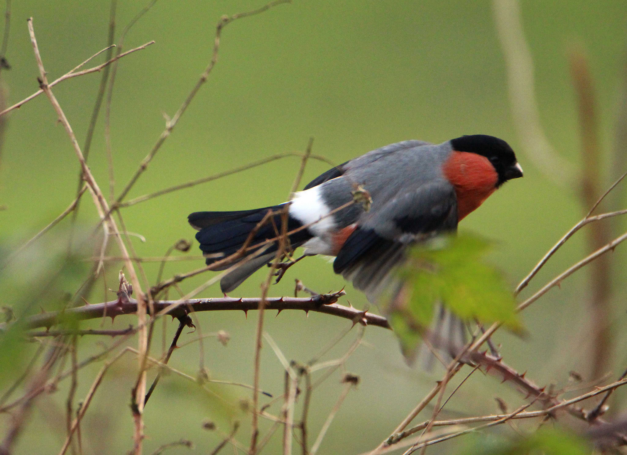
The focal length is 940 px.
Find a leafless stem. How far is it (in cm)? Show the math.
Position in the image: (602, 228)
Edge pixels: (580, 51), (602, 374)
Span in pixels = sqrt((602 - 580)^2 + (374 - 51)^2) = 324 px
Real span ≈ 17.3 cm
Distance = focal length * real span / span in pixels = 940 * 17.3 / 324 = 50.2 cm
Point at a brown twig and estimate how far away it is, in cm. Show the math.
Position in the image: (210, 304)
Edge pixels: (0, 326), (382, 316)
Span in pixels = sqrt((382 - 0)^2 + (326 - 316)^2) = 382 px
Real span ≈ 14.6 cm
Distance = focal length * real span / span in pixels = 940 * 14.6 / 382 = 35.9 cm
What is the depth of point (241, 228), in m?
0.50
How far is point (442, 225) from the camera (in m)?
0.49
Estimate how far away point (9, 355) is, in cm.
27.1
